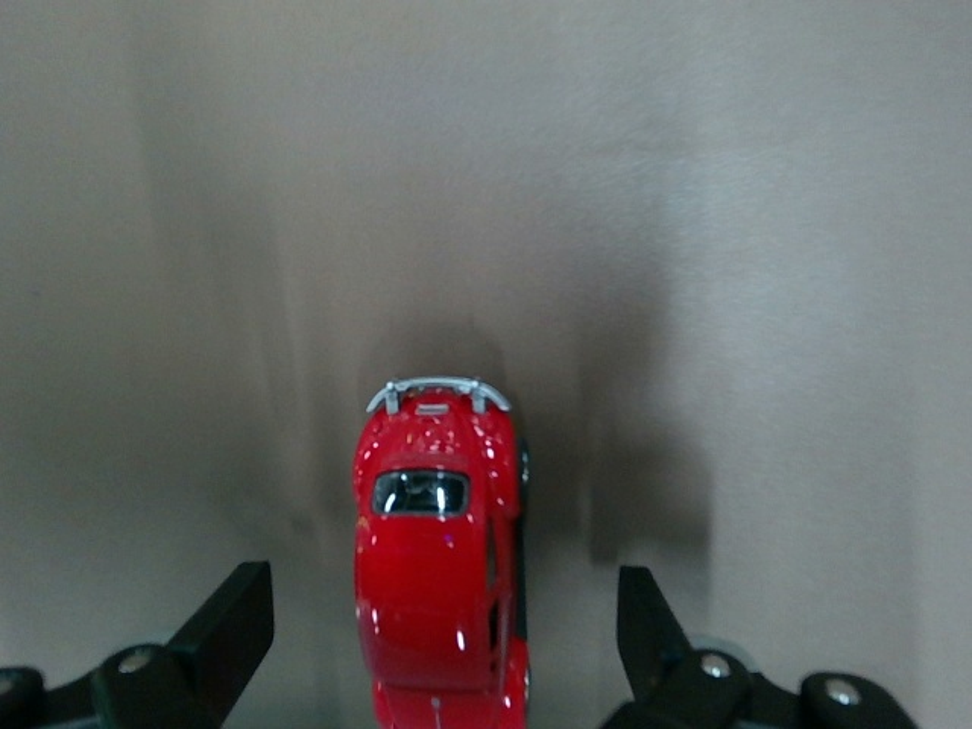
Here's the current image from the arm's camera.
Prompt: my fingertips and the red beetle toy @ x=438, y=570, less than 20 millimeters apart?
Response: no

